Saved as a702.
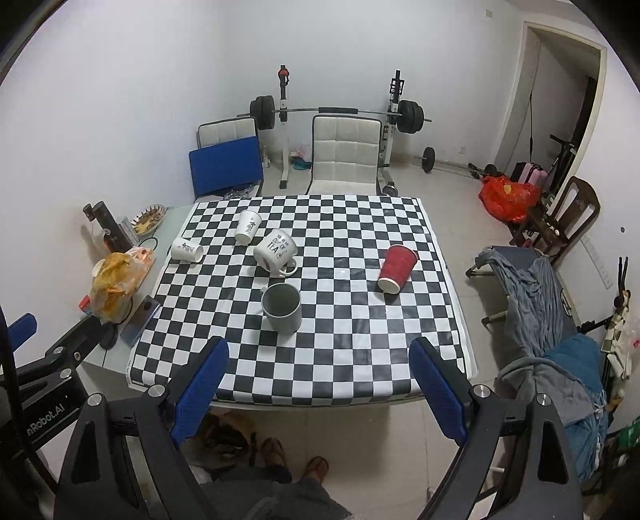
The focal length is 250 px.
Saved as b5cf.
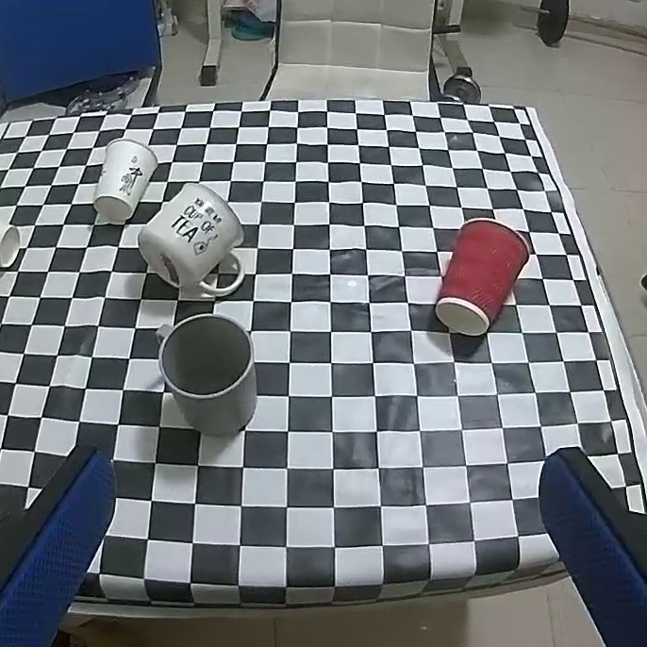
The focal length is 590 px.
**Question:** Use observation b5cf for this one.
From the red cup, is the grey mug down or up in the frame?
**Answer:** Down

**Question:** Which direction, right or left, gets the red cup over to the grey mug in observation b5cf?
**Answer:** Left

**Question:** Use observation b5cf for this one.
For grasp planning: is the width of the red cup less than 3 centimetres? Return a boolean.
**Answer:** False

